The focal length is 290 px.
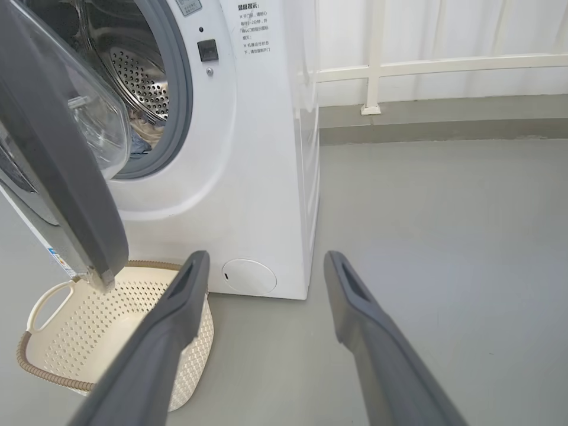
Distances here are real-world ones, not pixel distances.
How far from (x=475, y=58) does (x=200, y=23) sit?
100.3 centimetres

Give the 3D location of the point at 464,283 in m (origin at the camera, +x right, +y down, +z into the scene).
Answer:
(0.332, 0.131, 0.563)

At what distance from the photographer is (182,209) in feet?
1.46

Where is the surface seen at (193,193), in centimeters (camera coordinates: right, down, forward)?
(-13.9, -2.9, 43.5)

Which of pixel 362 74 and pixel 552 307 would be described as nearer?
pixel 552 307

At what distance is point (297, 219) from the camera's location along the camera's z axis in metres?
0.42

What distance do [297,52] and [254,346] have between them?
17.73 inches

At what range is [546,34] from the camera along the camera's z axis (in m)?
0.92

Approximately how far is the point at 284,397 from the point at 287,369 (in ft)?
0.14

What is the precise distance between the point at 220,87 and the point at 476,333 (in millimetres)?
534

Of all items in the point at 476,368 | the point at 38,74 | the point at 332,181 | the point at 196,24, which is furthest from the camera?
the point at 332,181

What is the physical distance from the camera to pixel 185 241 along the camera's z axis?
1.592 feet

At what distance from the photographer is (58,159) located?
152 millimetres

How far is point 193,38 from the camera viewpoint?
0.30 meters

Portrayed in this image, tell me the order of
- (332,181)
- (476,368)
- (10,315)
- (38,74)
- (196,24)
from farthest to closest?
1. (332,181)
2. (10,315)
3. (476,368)
4. (196,24)
5. (38,74)

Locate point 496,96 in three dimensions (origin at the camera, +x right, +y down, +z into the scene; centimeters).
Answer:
(76.5, -42.2, 109.2)

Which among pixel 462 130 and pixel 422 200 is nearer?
pixel 422 200

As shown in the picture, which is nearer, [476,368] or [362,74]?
[476,368]

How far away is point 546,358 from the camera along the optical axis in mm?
444

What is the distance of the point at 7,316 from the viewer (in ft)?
1.92

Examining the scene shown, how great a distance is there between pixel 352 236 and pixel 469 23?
812 mm

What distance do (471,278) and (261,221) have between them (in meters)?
0.42

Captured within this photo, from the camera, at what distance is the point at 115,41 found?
59.2 cm
